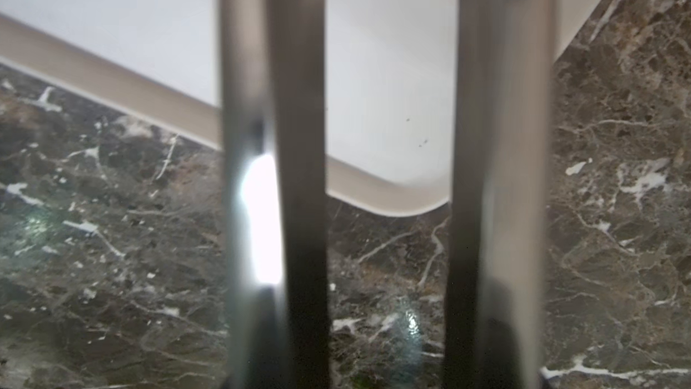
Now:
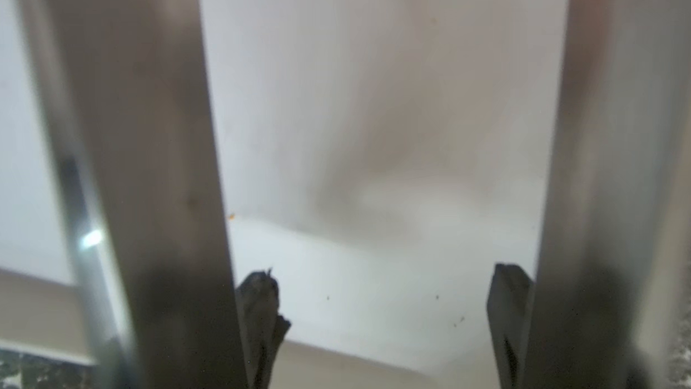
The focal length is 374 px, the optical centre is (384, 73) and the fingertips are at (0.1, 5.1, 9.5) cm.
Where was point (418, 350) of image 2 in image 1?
[391, 163]
